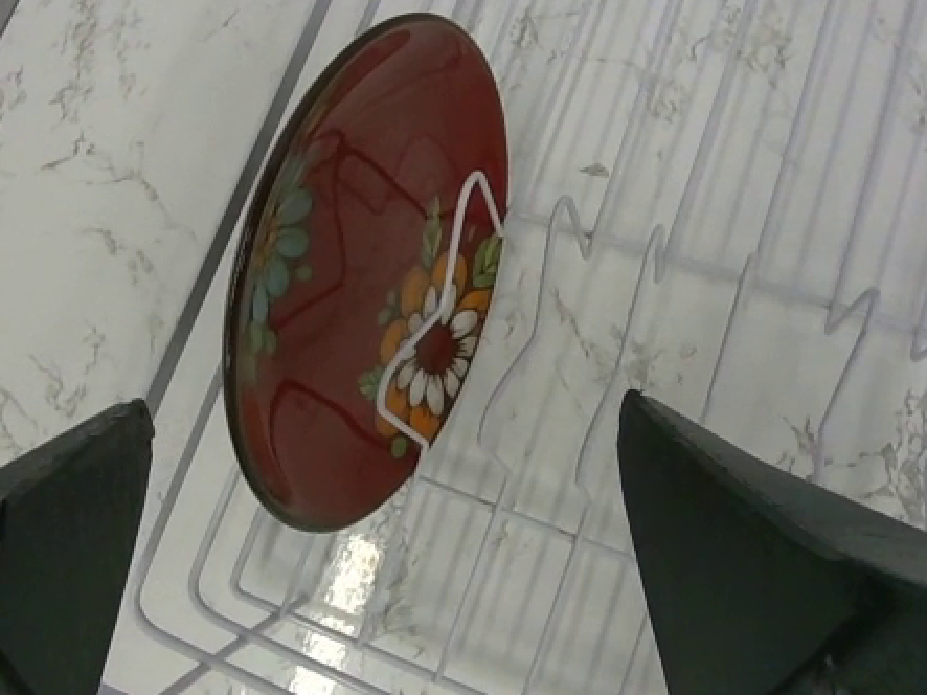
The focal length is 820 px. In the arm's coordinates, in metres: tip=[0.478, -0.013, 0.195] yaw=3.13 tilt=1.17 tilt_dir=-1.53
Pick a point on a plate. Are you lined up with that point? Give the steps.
Plate: at (344, 252)
Where the gripper would land if it went straight down: (441, 494)
Offset right in the image ≈ -0.021 m
Offset up in the image ≈ 0.061 m
Image right, in the arm's axes = (cos(yaw), sin(yaw)) = (cos(3.13), sin(3.13)) = (-1.000, 0.012)
Image up, in the arm's axes = (-sin(yaw), cos(yaw)) = (-0.012, -1.000)
Move = offset right × image right + offset up × image up = -0.021 × (-1.000, 0.012) + 0.061 × (-0.012, -1.000) = (0.020, -0.061) m
New position = tip + move = (0.478, -0.013) + (0.020, -0.061) = (0.498, -0.074) m
Distance to move = √(0.020² + (-0.061)²) = 0.064 m
Lined up (within 0.02 m)? 0.064 ≥ 0.02, so no
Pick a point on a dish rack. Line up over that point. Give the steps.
Dish rack: at (766, 53)
Where the gripper would land if it went straight down: (441, 494)
Offset right in the image ≈ 0.141 m
Offset up in the image ≈ 0.179 m
Image right, in the arm's axes = (cos(yaw), sin(yaw)) = (cos(3.13), sin(3.13)) = (-1.000, 0.012)
Image up, in the arm's axes = (-sin(yaw), cos(yaw)) = (-0.012, -1.000)
Move = offset right × image right + offset up × image up = 0.141 × (-1.000, 0.012) + 0.179 × (-0.012, -1.000) = (-0.143, -0.177) m
New position = tip + move = (0.478, -0.013) + (-0.143, -0.177) = (0.335, -0.190) m
Distance to move = √((-0.143)² + (-0.177)²) = 0.228 m
Already lined up (within 0.02 m)? 0.228 ≥ 0.02, so no
